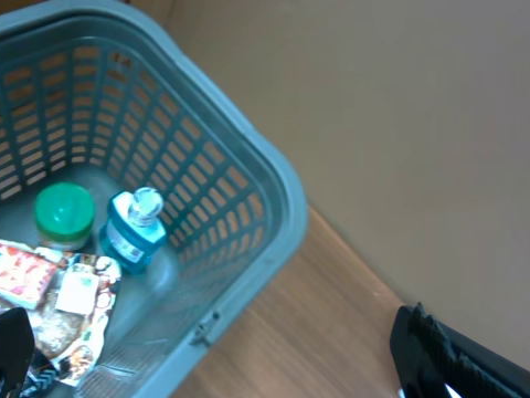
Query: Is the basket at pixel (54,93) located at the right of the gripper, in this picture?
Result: nope
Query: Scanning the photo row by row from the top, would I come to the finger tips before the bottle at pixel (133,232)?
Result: nope
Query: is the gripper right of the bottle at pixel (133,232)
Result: yep
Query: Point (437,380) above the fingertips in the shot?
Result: nope
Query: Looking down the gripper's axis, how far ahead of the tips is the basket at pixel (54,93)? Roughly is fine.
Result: roughly 32 centimetres
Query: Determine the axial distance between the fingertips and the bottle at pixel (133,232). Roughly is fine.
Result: roughly 26 centimetres
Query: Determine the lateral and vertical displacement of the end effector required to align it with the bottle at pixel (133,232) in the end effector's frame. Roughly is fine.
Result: 9 centimetres to the left, then 13 centimetres down
